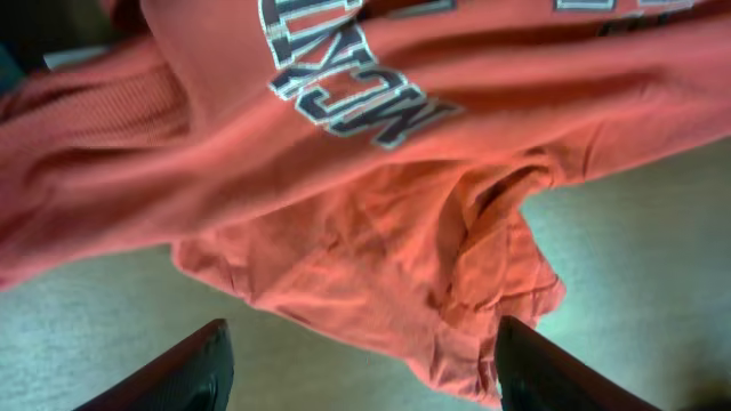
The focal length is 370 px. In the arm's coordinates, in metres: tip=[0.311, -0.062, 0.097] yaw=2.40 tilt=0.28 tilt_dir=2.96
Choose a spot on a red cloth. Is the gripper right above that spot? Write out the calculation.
Red cloth: at (344, 220)
Where the gripper would land: (320, 220)
Gap right in the image: about 0.014 m
Gap up in the image: about -0.005 m
Image right, in the arm's axes = (cos(yaw), sin(yaw)) = (cos(2.40), sin(2.40)) = (-0.737, 0.675)
Image up, in the arm's axes = (-sin(yaw), cos(yaw)) = (-0.675, -0.737)
Move = gap right * image right + gap up * image up = 0.014 * (-0.737, 0.675) + (-0.005) * (-0.675, -0.737) = (-0.007, 0.013) m
Target = tip + move = (0.311, -0.062) + (-0.007, 0.013) = (0.304, -0.049) m
Length of the move = sqrt((-0.007)^2 + 0.013^2) = 0.015 m
Lined up (within 0.02 m)? 0.015 < 0.02, so yes
